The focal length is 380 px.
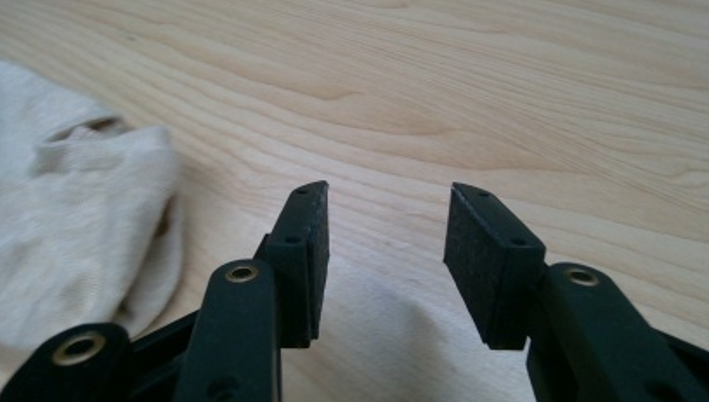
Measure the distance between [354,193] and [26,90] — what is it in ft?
0.543

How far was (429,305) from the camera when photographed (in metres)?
0.123

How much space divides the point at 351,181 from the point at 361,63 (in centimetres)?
8.3

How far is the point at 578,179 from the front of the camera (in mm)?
158

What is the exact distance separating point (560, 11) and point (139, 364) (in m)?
0.291

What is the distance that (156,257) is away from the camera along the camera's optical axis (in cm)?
13.2

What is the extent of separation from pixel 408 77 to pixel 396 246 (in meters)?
0.102

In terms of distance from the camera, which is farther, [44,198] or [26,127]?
[26,127]

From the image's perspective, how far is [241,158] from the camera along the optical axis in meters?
0.160

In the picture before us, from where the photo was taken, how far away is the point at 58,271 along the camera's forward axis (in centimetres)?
12.2

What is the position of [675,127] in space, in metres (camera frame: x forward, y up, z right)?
(0.179, 0.036, 0.155)

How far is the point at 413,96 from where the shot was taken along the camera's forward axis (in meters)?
0.187

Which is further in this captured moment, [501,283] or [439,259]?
[439,259]

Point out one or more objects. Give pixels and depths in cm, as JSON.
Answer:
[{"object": "cloth", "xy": [70, 227], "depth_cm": 13.8}]

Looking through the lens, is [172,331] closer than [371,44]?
Yes

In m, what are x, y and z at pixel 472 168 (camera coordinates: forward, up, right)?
(0.159, 0.014, 0.050)

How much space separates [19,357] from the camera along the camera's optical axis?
112 millimetres

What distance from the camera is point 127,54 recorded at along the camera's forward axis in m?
0.206
